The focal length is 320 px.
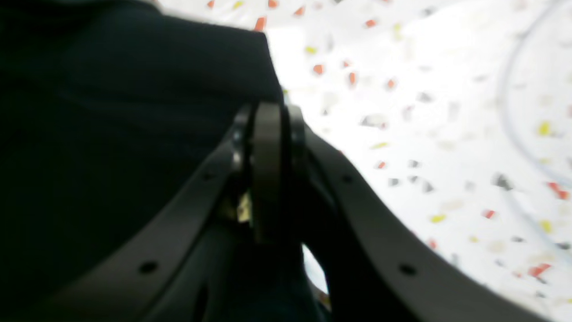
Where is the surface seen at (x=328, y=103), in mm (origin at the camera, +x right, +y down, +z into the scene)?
(30, -41, 223)

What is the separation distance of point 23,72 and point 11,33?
2.3 centimetres

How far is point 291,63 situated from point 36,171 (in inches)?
6.62

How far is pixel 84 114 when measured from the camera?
0.172 metres

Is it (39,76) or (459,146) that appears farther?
(459,146)

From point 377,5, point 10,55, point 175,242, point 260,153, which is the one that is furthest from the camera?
point 377,5

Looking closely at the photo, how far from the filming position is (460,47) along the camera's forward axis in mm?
220

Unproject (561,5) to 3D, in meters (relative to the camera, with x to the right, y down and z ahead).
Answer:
(0.188, -0.106, 0.217)

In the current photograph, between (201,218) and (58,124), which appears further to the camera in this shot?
(58,124)

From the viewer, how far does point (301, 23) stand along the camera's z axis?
216 mm

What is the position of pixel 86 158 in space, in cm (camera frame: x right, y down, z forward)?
(-11.1, -0.1, 17.4)

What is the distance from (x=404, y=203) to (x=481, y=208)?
0.056 meters

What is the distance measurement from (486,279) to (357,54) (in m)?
0.190

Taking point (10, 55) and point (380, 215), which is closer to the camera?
point (380, 215)

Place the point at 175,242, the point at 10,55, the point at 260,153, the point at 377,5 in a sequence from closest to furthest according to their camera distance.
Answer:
1. the point at 175,242
2. the point at 260,153
3. the point at 10,55
4. the point at 377,5

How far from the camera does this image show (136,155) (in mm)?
173

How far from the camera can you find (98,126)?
17.2 centimetres

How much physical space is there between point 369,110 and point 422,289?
18.3 centimetres

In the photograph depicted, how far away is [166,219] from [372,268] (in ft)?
0.144

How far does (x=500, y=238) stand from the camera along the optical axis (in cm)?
23.7

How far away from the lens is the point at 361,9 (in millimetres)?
216

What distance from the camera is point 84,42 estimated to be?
168 millimetres

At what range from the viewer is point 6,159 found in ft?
0.571
